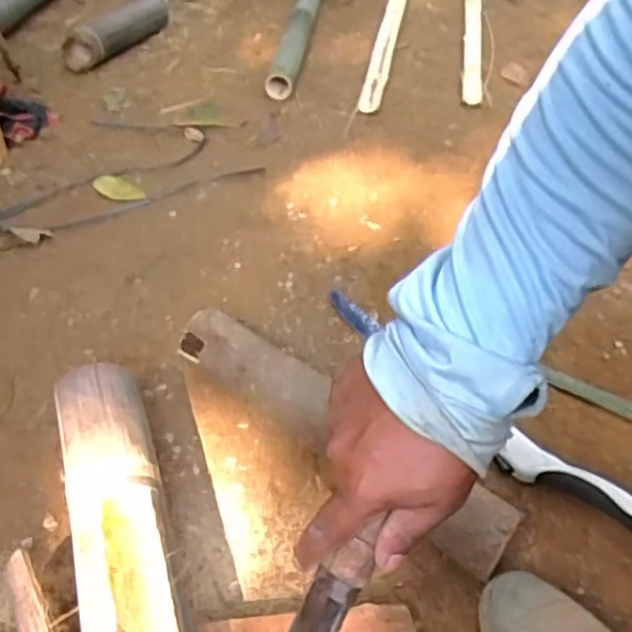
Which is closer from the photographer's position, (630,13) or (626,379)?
(630,13)

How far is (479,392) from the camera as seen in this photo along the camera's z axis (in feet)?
1.186

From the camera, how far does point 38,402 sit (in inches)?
31.07

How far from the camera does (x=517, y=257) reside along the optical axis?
1.177 feet

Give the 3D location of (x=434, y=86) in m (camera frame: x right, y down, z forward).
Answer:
(0.255, -0.495, 1.587)

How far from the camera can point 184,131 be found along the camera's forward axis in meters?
1.363

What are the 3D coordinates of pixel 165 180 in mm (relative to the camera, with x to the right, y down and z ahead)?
(-259, -232, 1217)

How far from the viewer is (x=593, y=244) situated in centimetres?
35.1

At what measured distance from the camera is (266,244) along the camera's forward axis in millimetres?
1074

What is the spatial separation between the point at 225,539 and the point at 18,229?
0.635m

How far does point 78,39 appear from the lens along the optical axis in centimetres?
157.7

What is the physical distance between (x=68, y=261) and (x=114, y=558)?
0.546 metres

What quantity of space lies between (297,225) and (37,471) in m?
0.566

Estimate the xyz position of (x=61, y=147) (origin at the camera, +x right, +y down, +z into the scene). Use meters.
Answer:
(-0.469, -0.310, 1.301)

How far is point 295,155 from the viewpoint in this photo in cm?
132.9

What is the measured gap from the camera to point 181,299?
0.957m

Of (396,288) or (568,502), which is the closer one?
(396,288)

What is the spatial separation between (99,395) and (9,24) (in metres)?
1.413

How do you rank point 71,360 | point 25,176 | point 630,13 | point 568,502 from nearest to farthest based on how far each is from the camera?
point 630,13 → point 568,502 → point 71,360 → point 25,176

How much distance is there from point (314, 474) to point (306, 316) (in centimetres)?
24.8

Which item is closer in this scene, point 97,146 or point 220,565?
point 220,565

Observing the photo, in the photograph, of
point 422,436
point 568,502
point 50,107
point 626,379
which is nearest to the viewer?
point 422,436

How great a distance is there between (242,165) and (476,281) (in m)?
0.968
